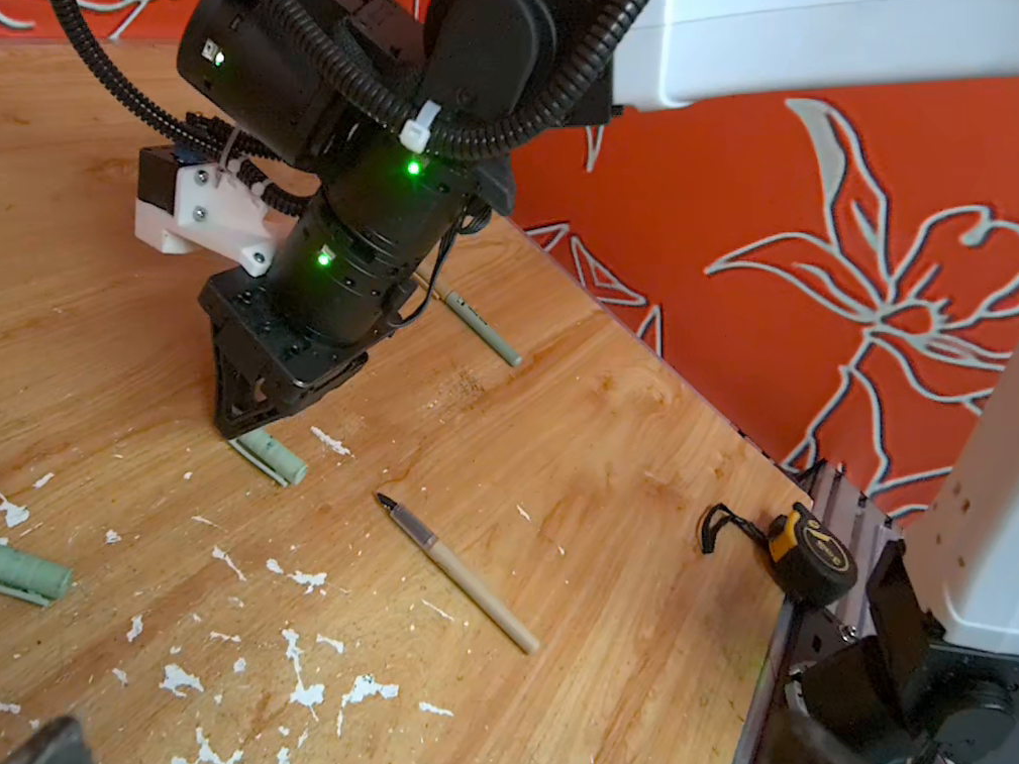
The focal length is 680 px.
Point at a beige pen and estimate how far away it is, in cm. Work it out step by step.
Position in the image: (433, 547)
Edges: (379, 492), (536, 649)
Apparent size = √((536 - 379)² + (649 - 492)²) = 222 px
Actual size ≈ 12.4 cm
Distance from the camera = focal length × actual size / apparent size = 680 × 12.4 / 222 = 38.0 cm
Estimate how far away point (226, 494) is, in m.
0.374
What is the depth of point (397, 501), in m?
0.423
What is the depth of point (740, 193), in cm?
67.2
